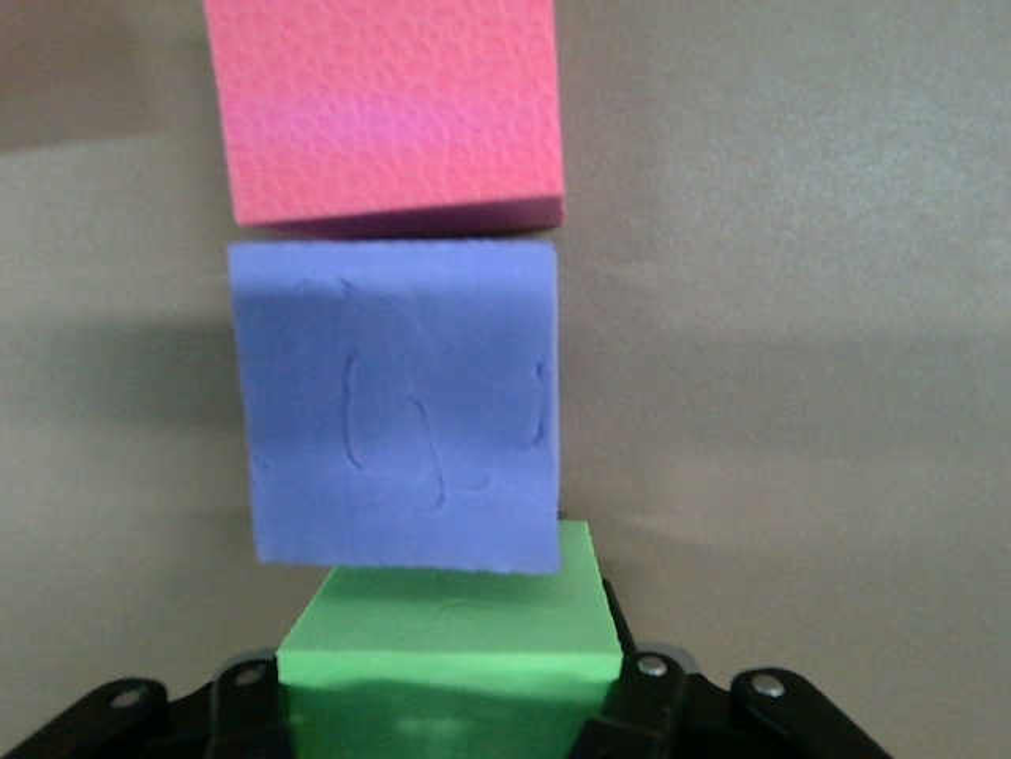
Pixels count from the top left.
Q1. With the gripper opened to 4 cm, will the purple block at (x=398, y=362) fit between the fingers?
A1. No.

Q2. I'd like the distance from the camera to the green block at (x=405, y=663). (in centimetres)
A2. 10.4 cm.

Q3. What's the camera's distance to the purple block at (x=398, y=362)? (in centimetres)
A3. 10.6 cm.

